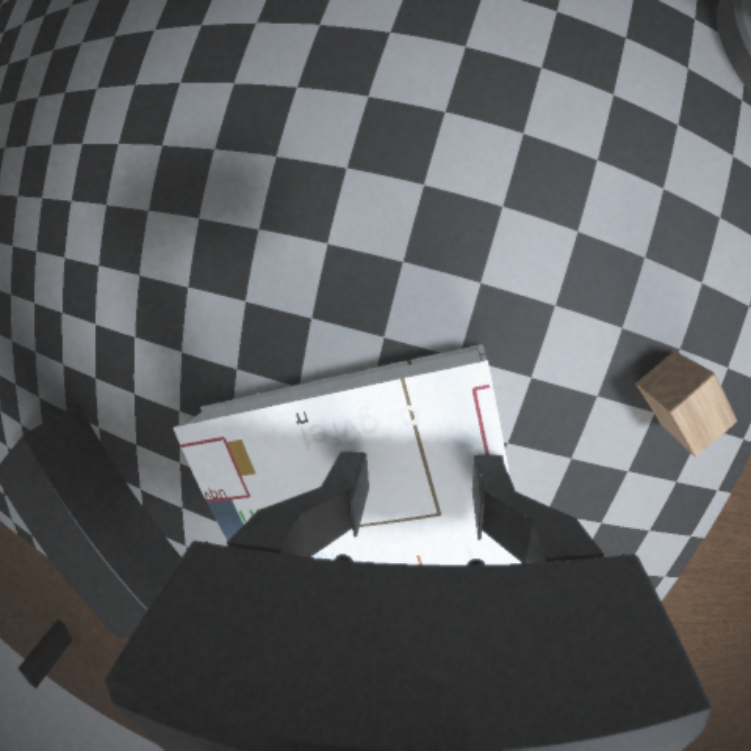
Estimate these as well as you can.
the move, not forward, that aims the claw at the box at 88,520?
1. right by 0.196m, up by 0.044m 2. right by 0.196m, down by 0.044m 3. left by 0.196m, up by 0.044m 4. left by 0.196m, down by 0.044m
4
Would the tool's pointing direction hit within 0.046m of the book at 379,421?
1. Yes 2. No
1
teleop check: sideways distance from claw to the block at 687,401?
1. left by 0.108m 2. right by 0.108m
2
How far left or right of the fingertips is the spot at 640,319?
1. right by 0.100m 2. left by 0.100m
1
